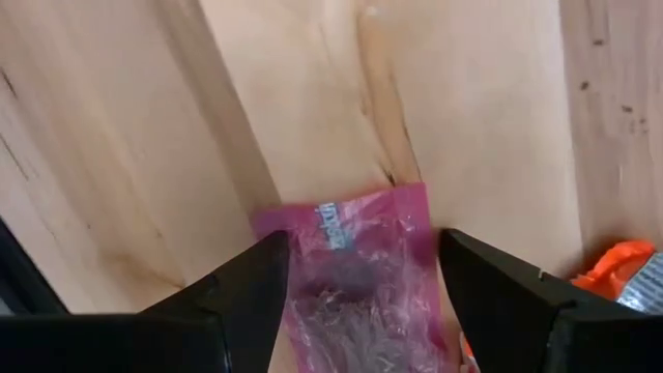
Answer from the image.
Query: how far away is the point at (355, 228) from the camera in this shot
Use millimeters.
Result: 103 millimeters
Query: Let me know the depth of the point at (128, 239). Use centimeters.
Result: 10.8 centimeters
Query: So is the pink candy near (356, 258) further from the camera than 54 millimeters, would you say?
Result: yes
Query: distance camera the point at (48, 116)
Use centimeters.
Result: 9.4 centimeters
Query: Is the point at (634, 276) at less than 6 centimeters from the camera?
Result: no
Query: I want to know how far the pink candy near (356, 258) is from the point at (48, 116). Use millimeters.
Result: 99 millimeters
